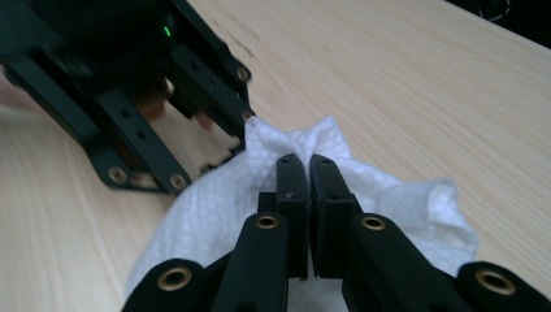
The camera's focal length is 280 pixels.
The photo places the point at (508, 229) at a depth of 0.187 m.
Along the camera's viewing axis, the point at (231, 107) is 0.135 m out.
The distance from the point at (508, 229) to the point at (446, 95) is 0.140 m.
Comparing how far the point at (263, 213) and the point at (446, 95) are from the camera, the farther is the point at (446, 95).
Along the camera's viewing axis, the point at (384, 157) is 0.219 m out.
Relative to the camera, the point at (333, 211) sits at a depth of 0.072 m.
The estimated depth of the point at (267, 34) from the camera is 0.325 m.
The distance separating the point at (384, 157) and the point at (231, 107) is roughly 0.137 m.
